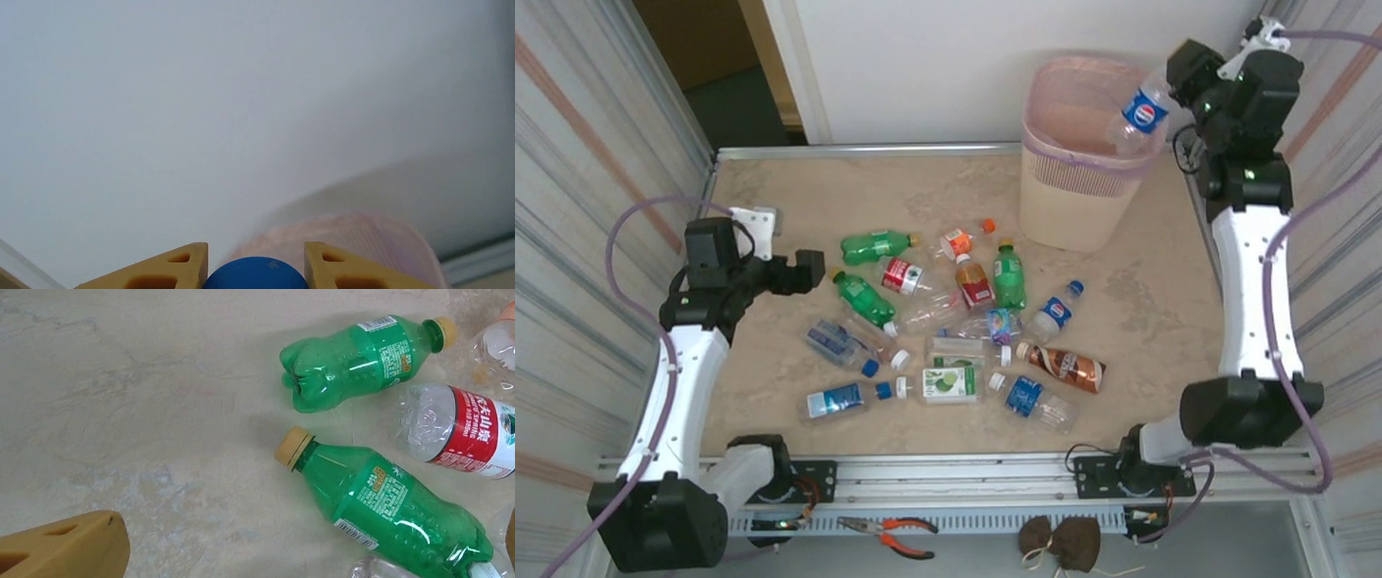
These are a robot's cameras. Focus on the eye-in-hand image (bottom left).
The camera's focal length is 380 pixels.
The green bottle at (393,509), length end to end, in inches? Just the number. 5.4
For a 5.4 inches opening, is the green bottle at (393,509) narrow enough? Yes.
How far is the green bottle at (393,509) from where the picture was taken, in inches? Just the number. 9.9
